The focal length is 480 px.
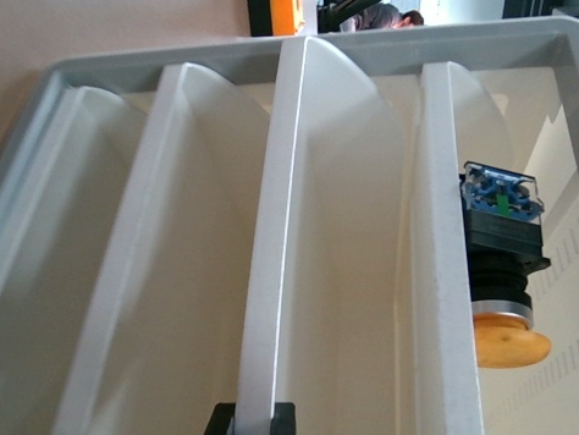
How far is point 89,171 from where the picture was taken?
27.3cm

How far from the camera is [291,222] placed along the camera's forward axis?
19.4 cm

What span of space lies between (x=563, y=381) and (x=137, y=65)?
261mm

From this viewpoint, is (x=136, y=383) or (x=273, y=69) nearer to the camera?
(x=136, y=383)

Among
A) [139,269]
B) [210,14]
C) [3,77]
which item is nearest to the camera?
[139,269]

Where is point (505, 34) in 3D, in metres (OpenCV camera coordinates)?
(0.101, -0.085, 0.228)

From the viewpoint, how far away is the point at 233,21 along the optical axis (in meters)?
0.613

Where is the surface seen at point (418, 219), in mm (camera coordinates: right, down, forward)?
(53, 1, 195)

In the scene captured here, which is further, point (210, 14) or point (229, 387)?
point (210, 14)

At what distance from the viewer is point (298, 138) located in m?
0.213

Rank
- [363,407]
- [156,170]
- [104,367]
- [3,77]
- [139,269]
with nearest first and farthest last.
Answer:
[104,367]
[139,269]
[156,170]
[3,77]
[363,407]

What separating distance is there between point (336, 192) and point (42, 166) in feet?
0.503

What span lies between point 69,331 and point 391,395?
0.204m

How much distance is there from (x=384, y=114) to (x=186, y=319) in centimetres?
14.3

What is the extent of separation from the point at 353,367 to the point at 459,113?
0.582 feet

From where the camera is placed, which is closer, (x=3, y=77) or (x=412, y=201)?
(x=412, y=201)

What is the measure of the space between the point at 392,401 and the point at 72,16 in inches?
12.57

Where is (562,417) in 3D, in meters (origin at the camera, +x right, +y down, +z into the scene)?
(0.122, 0.090, 0.206)

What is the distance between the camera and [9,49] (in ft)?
0.813

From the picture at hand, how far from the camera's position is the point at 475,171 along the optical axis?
0.649ft

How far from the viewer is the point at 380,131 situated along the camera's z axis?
9.76 inches

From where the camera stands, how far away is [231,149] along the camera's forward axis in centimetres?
28.5

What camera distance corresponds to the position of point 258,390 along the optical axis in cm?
14.1
